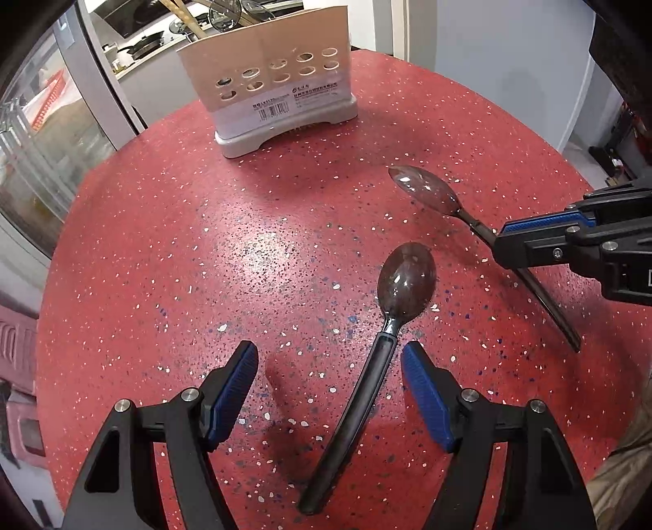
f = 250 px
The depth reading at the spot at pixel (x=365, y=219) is one hundred sixty-four millimetres.
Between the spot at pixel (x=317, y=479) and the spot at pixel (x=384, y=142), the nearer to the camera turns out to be the spot at pixel (x=317, y=479).
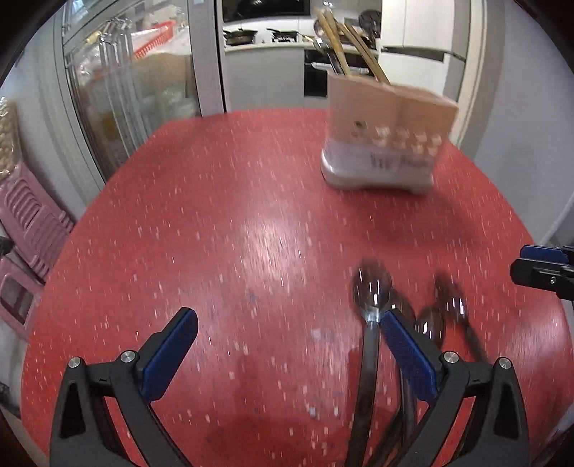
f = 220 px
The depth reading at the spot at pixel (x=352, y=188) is two hundred fifty-three millimetres.
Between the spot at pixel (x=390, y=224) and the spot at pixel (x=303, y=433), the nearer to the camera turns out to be the spot at pixel (x=303, y=433).
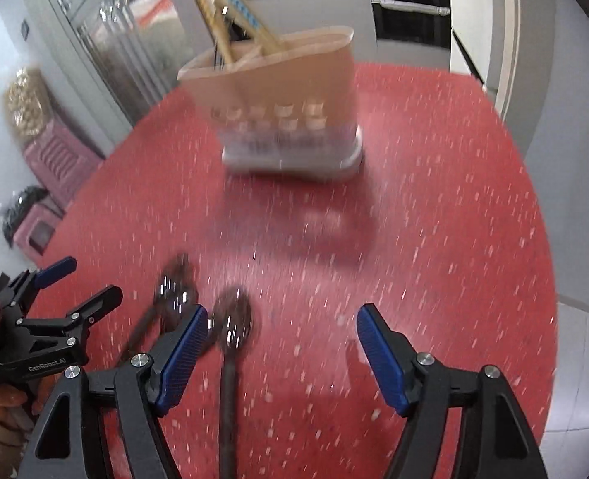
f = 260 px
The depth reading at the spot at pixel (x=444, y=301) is one hundred sixty-one millimetres.
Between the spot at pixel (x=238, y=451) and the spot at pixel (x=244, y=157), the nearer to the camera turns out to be the spot at pixel (x=238, y=451).
